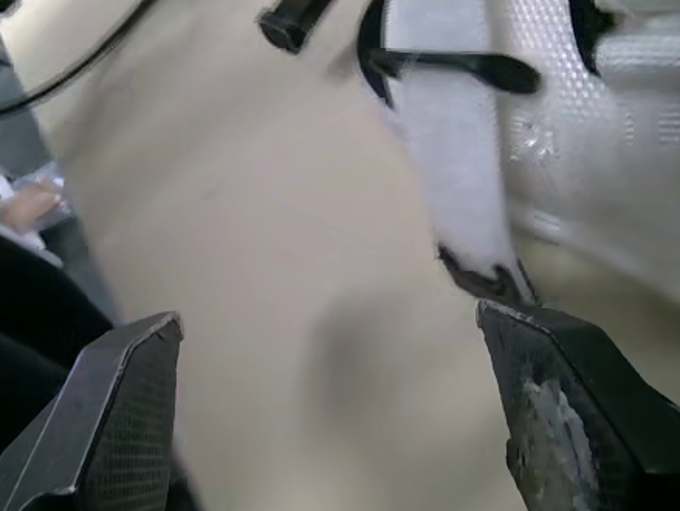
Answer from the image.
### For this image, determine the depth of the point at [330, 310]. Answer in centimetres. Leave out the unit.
17.2

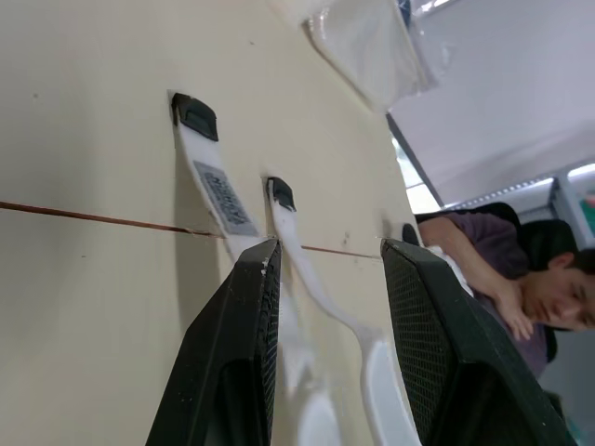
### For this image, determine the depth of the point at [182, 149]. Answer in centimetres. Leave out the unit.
16.5

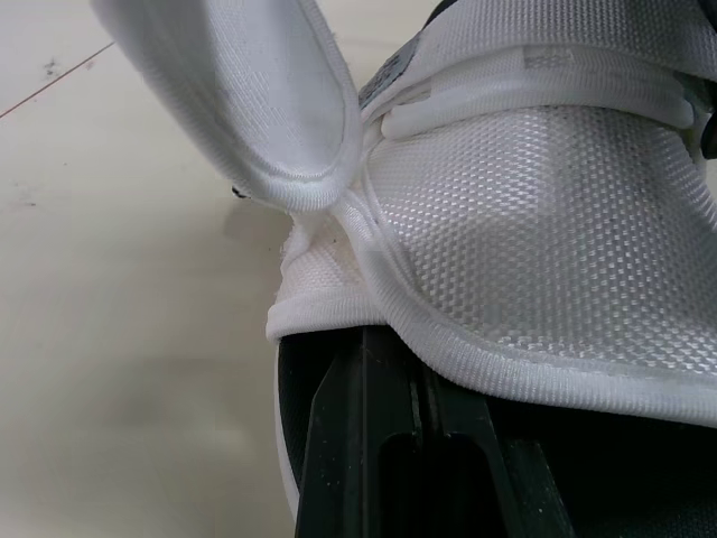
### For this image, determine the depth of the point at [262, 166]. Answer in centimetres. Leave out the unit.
6.5

